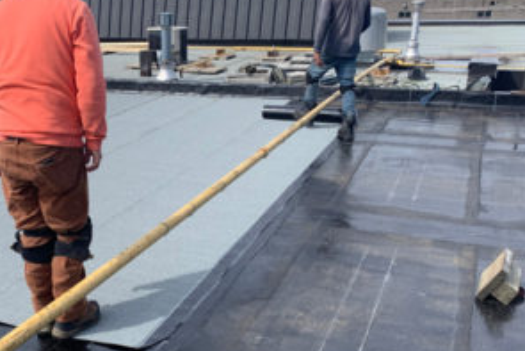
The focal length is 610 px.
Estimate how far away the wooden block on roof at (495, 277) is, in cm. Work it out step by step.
Edge pixels: (504, 248), (504, 306)
Real size ≈ 34.2 cm
Apparent size = 306 - 248 = 58 px
Depth = focal length × real size / apparent size = 610 × 34.2 / 58 = 359.7 cm
